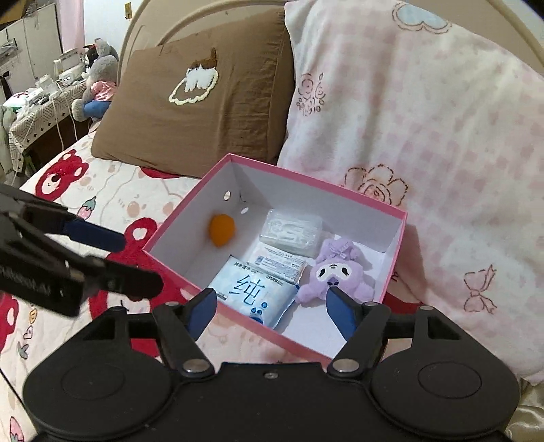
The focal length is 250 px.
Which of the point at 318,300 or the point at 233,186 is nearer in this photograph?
the point at 318,300

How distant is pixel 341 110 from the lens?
0.30 m

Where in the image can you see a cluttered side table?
(37, 101)

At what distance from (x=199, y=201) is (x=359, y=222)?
23.8 cm

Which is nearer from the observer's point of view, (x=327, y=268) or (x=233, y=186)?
(x=327, y=268)

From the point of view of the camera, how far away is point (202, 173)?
0.49 metres

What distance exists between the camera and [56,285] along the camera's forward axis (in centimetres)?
8.0

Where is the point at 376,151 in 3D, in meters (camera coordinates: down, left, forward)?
(-0.114, -0.143, 0.308)

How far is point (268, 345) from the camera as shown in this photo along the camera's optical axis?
1.048 ft

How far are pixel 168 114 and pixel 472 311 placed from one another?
65.6 centimetres

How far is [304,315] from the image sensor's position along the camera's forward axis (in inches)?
13.27

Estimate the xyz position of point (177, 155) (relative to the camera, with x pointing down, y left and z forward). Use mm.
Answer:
(-169, 196, 490)

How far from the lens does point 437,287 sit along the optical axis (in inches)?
11.58

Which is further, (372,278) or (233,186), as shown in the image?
(233,186)

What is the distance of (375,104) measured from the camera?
27.4 cm

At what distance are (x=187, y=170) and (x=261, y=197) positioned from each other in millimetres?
185

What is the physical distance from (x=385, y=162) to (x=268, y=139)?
0.21 meters

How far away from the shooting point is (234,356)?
1.028 feet
